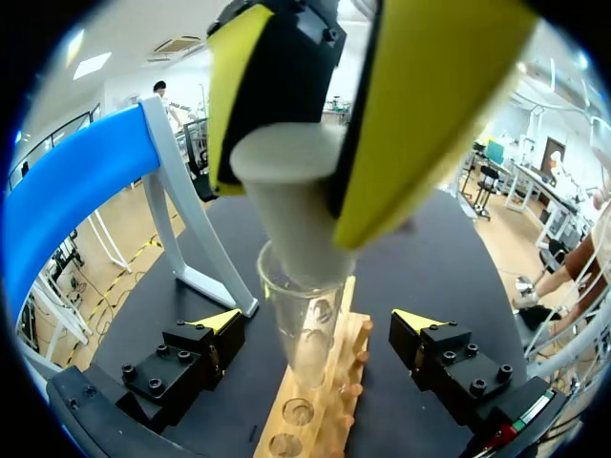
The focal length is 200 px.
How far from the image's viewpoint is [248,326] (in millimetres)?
233

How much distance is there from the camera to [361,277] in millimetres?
300

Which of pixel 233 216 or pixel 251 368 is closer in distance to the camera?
pixel 251 368

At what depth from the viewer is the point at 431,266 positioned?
31.5 centimetres

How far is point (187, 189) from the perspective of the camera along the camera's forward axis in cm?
13.7

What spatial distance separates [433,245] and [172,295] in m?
0.483

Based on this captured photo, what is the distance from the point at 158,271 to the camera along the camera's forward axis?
28.8cm

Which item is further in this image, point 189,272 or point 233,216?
point 233,216

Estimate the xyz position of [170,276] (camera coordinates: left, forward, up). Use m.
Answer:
(0.250, 0.282, -0.067)

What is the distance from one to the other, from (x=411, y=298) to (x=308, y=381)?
0.201 meters

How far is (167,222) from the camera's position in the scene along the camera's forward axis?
0.743ft

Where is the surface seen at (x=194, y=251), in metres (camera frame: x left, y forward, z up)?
(0.226, 0.333, -0.026)

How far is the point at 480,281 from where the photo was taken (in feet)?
0.925

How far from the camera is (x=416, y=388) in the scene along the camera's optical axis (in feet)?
0.540

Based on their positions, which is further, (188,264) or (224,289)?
(188,264)

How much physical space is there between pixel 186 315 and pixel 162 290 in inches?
3.05

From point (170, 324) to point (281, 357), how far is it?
16.9 cm
